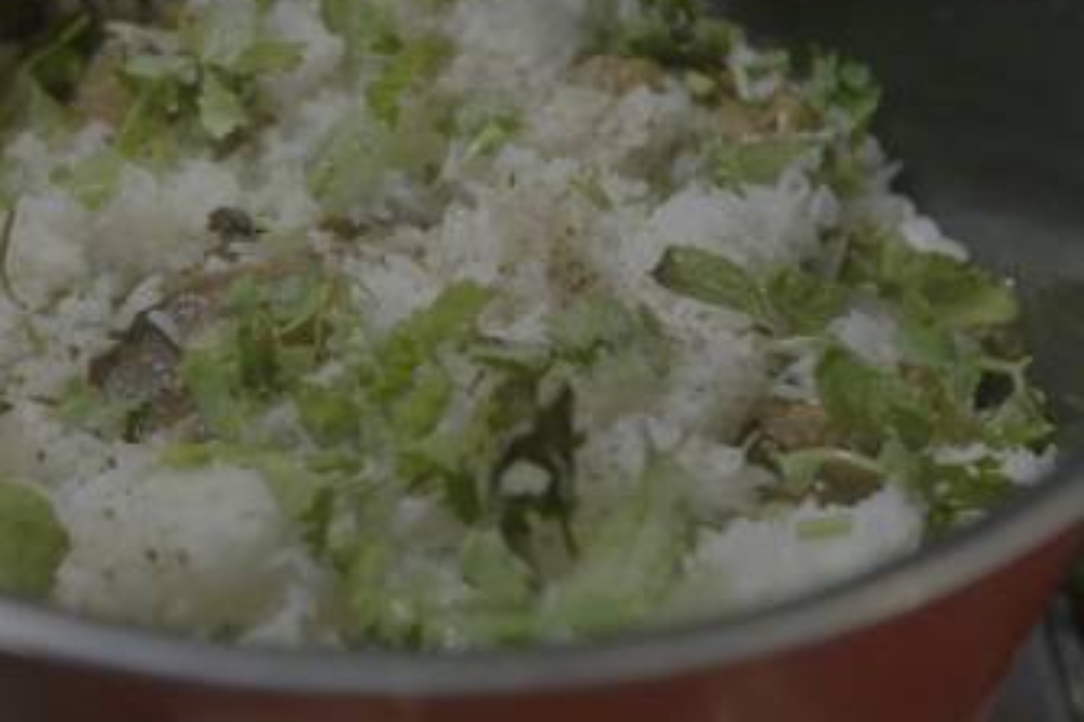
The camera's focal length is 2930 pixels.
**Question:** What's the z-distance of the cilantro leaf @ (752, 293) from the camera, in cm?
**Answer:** About 48.9 cm.

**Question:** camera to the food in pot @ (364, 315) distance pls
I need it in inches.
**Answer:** About 19.1 in.

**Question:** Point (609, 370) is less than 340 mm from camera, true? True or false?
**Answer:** False.

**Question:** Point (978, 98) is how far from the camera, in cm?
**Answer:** About 51.9 cm.

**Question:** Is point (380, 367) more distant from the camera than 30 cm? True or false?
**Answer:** True.

